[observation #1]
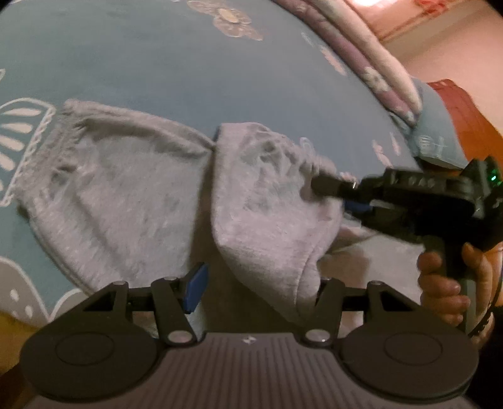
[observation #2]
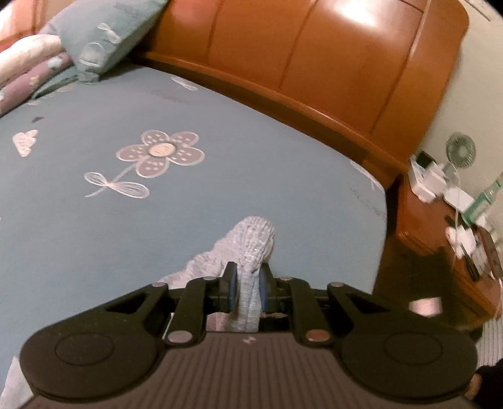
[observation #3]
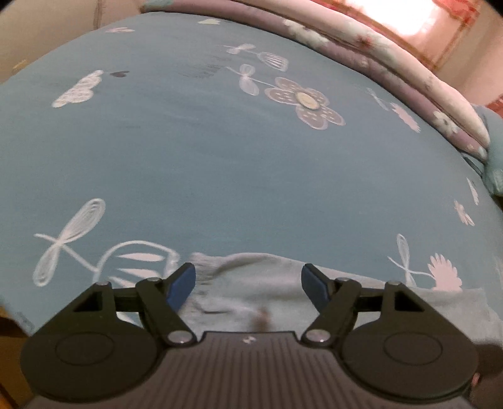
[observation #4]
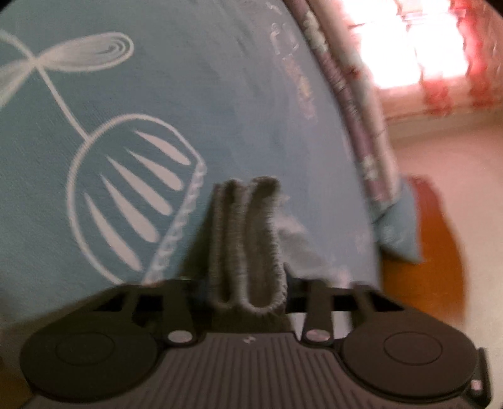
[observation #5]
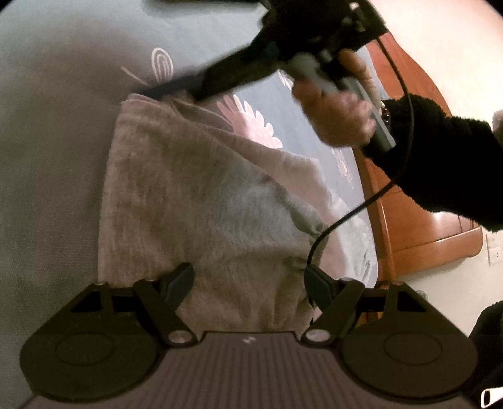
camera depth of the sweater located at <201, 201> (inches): 6
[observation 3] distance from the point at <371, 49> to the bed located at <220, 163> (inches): 33
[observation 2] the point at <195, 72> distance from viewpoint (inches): 25
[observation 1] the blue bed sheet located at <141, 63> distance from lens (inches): 8
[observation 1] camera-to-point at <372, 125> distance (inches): 25
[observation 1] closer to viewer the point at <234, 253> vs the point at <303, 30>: point at <234, 253>
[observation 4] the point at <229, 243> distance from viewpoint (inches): 5
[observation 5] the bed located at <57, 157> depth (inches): 4
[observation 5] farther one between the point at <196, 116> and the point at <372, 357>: point at <196, 116>
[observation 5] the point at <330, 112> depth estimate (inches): 7
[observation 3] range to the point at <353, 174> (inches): 14
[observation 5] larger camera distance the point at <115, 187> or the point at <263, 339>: point at <115, 187>
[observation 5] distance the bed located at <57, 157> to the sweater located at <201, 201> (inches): 4
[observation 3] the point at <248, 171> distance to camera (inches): 12
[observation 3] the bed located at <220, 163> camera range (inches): 12
